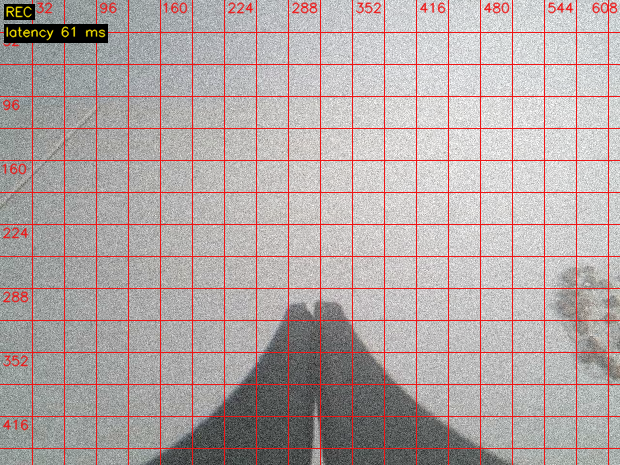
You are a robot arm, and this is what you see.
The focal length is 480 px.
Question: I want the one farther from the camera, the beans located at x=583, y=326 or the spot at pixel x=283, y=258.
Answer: The spot at pixel x=283, y=258.

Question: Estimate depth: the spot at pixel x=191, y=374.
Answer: Approximately 0.315 m.

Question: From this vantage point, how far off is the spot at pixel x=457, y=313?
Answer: Approximately 0.342 m.

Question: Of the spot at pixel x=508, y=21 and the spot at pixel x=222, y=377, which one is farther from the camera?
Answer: The spot at pixel x=508, y=21.

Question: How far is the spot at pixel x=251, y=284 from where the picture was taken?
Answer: Approximately 0.379 m.

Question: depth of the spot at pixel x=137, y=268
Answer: Approximately 0.403 m.

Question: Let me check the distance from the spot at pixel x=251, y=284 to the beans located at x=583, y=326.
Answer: Approximately 0.237 m.

